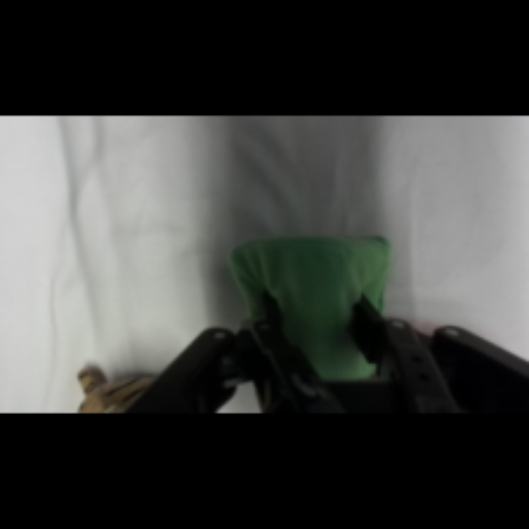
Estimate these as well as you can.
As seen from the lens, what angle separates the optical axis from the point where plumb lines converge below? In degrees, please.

6°

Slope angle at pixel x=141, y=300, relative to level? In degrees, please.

0°

